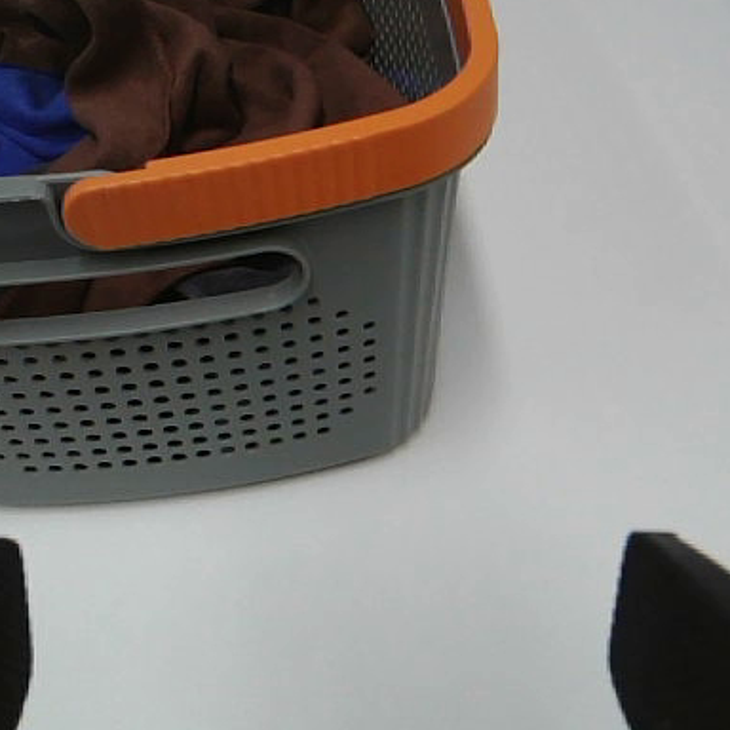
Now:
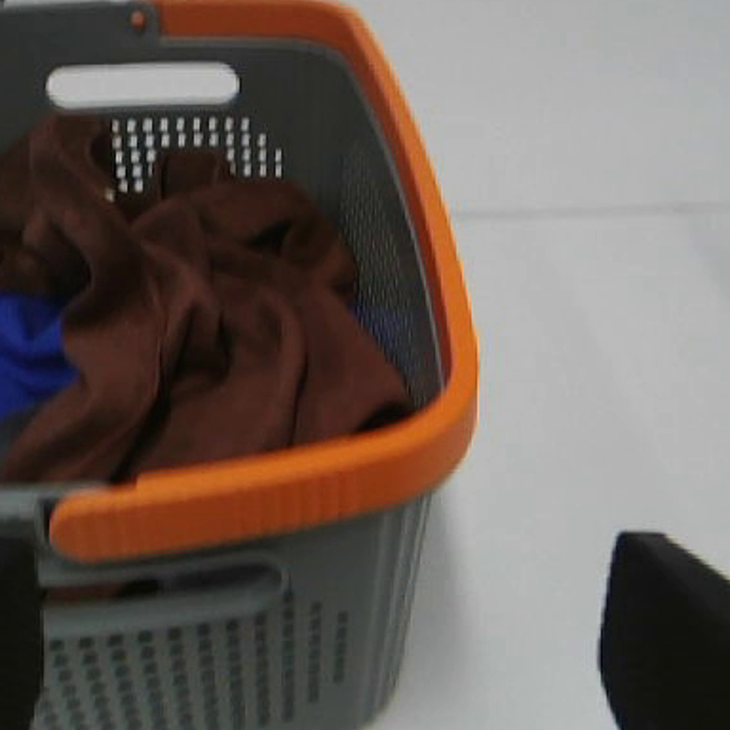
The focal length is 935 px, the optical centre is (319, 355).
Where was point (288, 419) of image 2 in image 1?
hidden
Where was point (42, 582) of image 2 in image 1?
[61, 280]
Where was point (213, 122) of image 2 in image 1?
out of view
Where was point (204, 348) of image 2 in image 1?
[214, 97]
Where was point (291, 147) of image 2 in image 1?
out of view
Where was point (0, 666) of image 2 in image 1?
on the gripper
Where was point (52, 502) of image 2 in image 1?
[62, 185]
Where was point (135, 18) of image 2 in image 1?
out of view
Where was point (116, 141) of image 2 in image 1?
out of view
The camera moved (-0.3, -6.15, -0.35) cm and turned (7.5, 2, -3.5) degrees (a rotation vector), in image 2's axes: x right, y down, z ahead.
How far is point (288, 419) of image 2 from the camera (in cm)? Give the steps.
In image 1: hidden, so can't triangulate
Estimated depth ≈ 43.4 cm
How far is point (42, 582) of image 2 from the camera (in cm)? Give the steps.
In image 1: (61, 280)
Lens distortion: small
With the camera's turn undone = (61, 280) rotated by (-7.5, -2, 3.5) degrees = (28, 386)
Disparity in y = 386 - 582 = -196 px
Pixels from centre = 386 - 355 = 31 px
Depth = (focal length · move down - pixels from centre · move ahead) / disparity = (935 · (-6.15) - 31 · (-0.35)) / (-196) = (-5750.25 - (-10.85)) / (-196) = -5739.4 / (-196) = 29.3 cm
